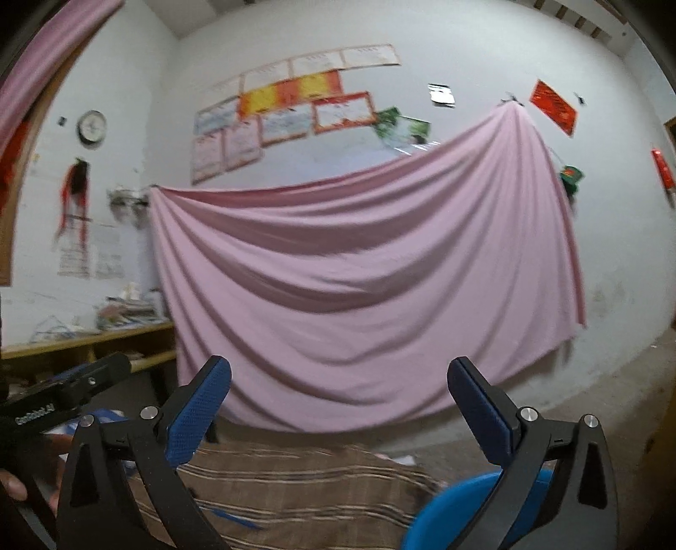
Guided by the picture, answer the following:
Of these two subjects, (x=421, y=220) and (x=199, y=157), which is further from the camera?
(x=199, y=157)

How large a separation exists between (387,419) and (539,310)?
28.72 inches

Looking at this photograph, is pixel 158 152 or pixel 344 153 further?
pixel 158 152

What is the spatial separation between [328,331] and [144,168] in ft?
4.726

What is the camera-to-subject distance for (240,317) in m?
0.935

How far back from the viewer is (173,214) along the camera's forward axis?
3.254ft

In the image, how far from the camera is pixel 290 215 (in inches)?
36.93

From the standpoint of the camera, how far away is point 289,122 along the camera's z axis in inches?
40.13

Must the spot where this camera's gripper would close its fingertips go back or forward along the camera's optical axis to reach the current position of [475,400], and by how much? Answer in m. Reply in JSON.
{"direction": "back", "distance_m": 0.046}

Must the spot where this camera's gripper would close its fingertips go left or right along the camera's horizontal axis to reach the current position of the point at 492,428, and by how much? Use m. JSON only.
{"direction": "right", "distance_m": 0.053}

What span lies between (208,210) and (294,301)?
0.535 meters

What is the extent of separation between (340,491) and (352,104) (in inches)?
50.80

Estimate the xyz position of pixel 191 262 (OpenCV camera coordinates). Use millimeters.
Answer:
(-597, -84, 964)

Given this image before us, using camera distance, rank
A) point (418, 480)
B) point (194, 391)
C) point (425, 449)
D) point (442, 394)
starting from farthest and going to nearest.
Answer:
point (425, 449) > point (442, 394) > point (418, 480) > point (194, 391)

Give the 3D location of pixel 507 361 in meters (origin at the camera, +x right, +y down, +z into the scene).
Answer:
(0.658, 0.305, 0.804)

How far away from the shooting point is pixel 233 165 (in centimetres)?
105.5

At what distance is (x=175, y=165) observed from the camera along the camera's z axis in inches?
43.64

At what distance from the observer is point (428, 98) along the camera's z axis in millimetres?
928

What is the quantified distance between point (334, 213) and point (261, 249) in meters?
0.310

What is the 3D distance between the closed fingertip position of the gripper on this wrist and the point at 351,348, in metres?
0.805

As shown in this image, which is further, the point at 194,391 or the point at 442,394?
the point at 442,394

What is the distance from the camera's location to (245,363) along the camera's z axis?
35.93 inches

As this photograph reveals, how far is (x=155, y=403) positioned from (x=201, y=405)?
4.810ft

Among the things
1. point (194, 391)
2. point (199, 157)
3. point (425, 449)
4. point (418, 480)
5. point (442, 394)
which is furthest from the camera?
point (199, 157)

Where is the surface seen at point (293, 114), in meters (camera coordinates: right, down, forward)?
(-0.194, -0.778, 1.017)

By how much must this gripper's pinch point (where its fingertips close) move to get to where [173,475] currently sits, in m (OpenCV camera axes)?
(-0.043, 0.013, -0.086)

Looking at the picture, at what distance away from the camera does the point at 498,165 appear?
84.8cm
